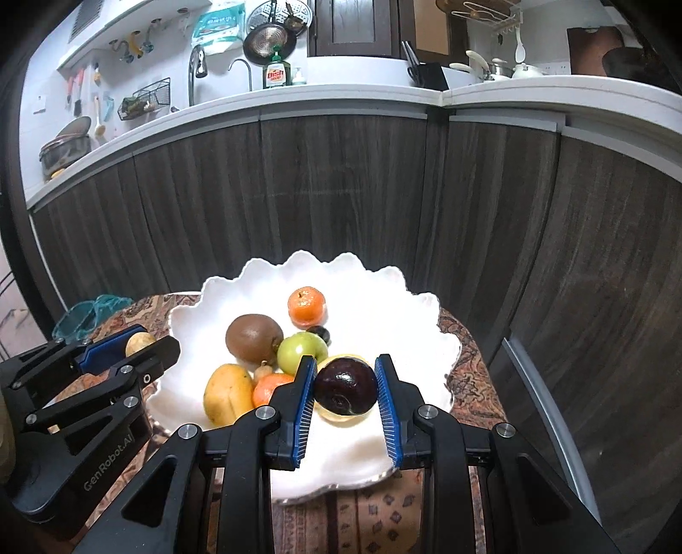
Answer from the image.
Taking depth into account, the dark purple plum seen at (346, 385) and the green bottle seen at (276, 73) are 43.7 inches apart.
Between the dark purple plum seen at (346, 385) and the mango seen at (227, 393), the more distant from the lens is the mango.
Between the green bottle seen at (276, 73) and the spot at (497, 383), the one closer to the camera is the spot at (497, 383).
The white counter seen at (341, 99) appears at a camera distance of 18.8 inches.
Straight-line distance, the white counter seen at (341, 99) to the spot at (314, 197): 10.0 inches.
